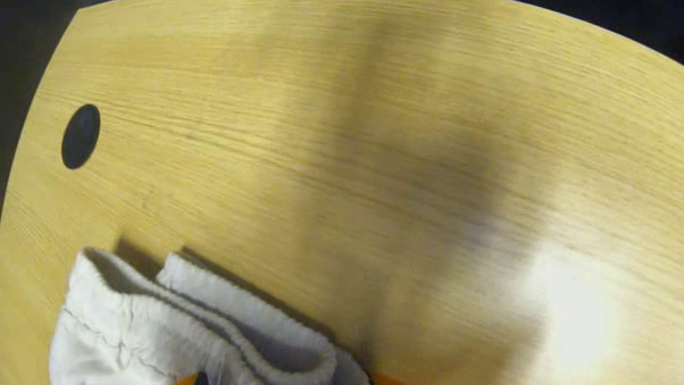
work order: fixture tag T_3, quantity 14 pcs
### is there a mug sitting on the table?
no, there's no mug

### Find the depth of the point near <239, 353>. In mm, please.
It's roughly 128 mm from the lens.

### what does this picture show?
a crumpled white cloth item lying on a pale wooden table, seen from above.

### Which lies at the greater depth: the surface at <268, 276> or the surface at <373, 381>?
I'd go with the surface at <268, 276>.

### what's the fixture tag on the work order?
the fixture tag is T_3.

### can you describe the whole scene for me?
a light wood-grain tabletop fills most of the view, with a bunched-up piece of white fabric near the bottom left and a dark round spot on the surface above it. bits of orange poke in at the bottom edge, and there's a bright glare on the right with a soft shadow across the middle. the background past the table edge is dark.

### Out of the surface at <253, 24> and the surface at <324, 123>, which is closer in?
Pretty sure it's the surface at <324, 123>.

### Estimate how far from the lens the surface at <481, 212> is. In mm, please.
134 mm from the camera.

